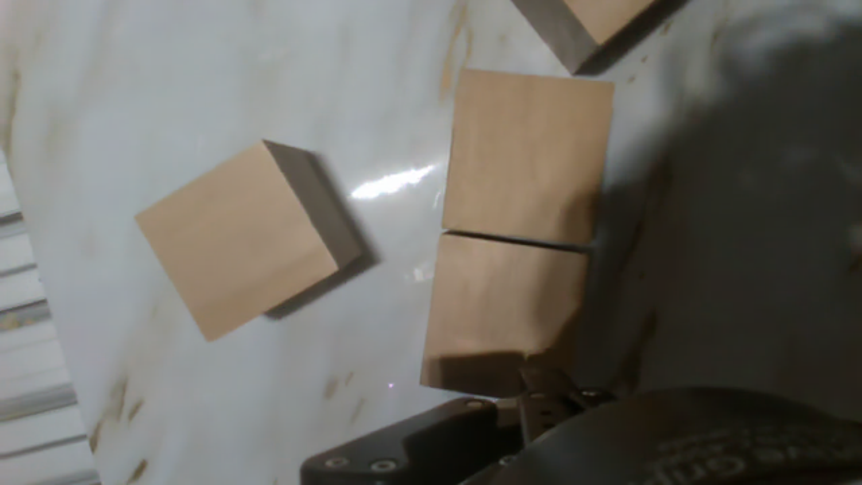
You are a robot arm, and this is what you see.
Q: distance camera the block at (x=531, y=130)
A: It's about 22.8 cm away.
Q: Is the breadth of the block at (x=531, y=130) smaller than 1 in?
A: Nope
